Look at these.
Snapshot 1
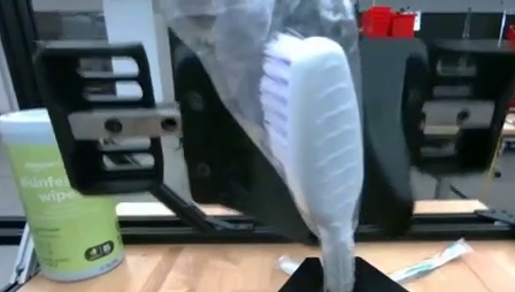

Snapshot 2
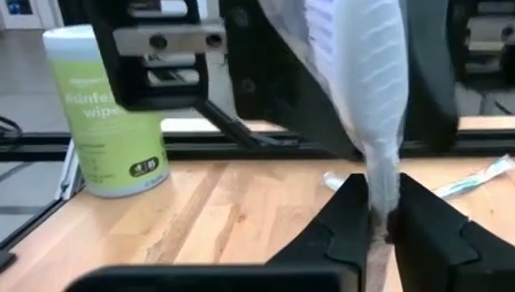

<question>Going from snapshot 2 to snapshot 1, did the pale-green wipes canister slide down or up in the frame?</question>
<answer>Down.</answer>
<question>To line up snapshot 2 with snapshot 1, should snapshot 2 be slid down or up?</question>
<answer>Down.</answer>
